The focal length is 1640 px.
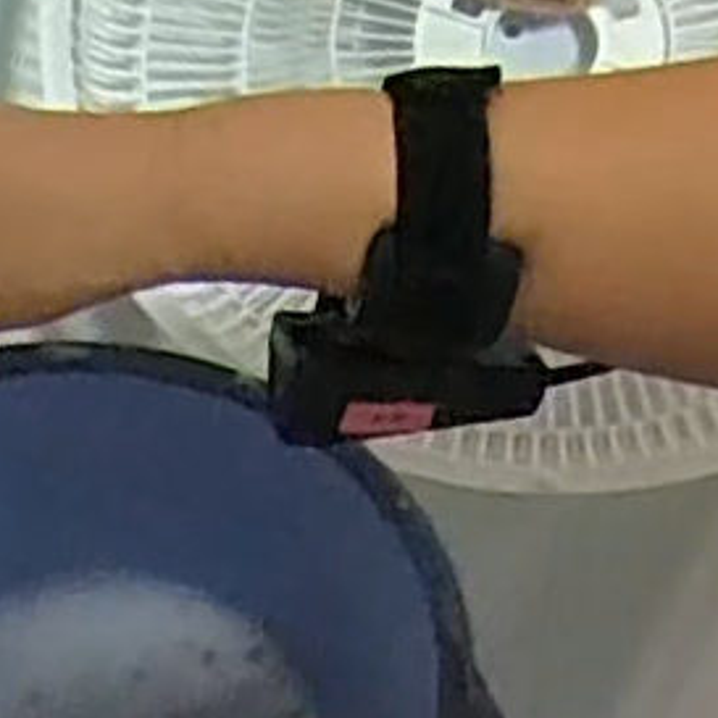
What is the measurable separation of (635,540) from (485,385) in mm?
247

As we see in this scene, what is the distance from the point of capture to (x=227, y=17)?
688 mm

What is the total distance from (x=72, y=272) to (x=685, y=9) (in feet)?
1.242

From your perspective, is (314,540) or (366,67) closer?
(314,540)

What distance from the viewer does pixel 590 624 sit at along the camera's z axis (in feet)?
2.104

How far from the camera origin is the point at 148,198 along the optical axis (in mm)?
374

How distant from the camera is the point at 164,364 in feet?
1.808

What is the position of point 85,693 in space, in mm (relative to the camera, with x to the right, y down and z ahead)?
(-103, 126, 622)

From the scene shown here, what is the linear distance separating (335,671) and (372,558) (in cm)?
5.1

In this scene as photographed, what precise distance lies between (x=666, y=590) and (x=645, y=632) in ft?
0.062

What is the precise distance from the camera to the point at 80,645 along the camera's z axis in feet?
2.033

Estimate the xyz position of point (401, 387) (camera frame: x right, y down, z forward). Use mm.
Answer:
(11, 7, 424)

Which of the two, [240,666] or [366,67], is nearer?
[240,666]

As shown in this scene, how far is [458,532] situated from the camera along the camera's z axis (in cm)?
65.6

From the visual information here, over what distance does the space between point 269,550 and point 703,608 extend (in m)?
0.168

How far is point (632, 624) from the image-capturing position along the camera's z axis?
2.083ft

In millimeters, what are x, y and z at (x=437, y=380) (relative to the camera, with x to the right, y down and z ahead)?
(20, 5, 422)

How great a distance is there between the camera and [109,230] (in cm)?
37.0

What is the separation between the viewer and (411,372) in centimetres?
42.0

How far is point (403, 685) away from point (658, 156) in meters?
0.305
